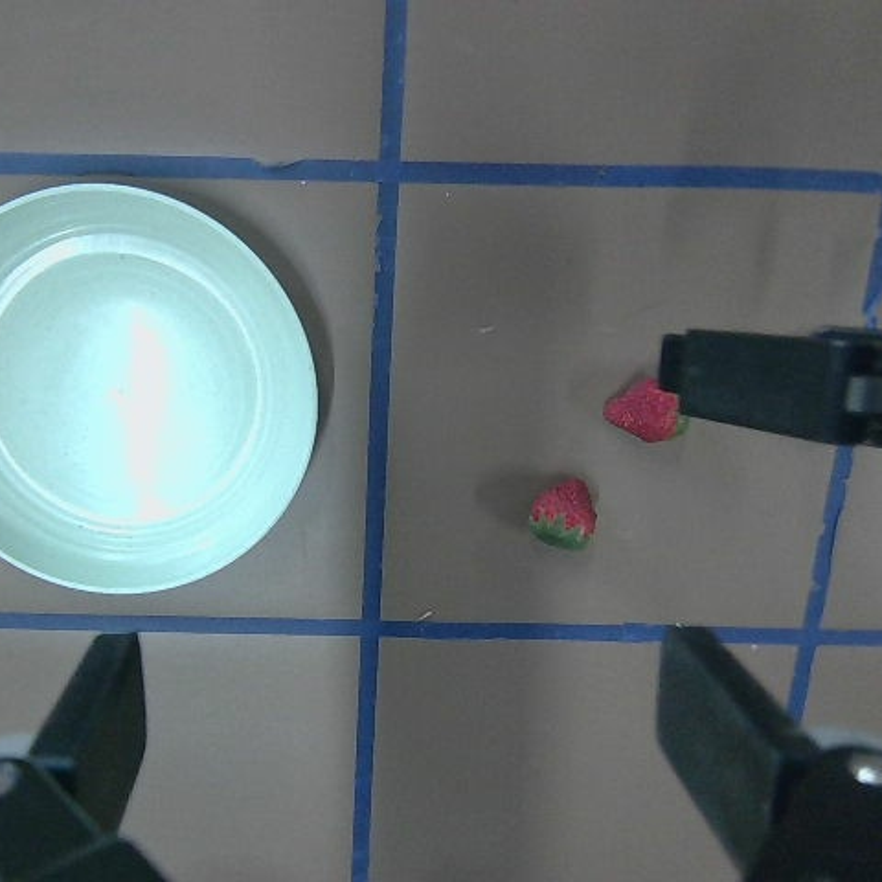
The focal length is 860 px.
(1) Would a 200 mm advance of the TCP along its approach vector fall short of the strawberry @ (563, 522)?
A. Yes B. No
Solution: A.
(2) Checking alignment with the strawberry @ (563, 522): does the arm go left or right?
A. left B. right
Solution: B.
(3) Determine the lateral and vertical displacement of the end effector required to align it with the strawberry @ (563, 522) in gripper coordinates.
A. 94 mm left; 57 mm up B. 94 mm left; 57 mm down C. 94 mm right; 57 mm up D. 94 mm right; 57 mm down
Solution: D.
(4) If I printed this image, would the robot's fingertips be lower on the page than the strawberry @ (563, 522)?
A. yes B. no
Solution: A.
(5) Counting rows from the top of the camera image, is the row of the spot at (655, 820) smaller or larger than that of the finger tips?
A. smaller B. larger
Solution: B.
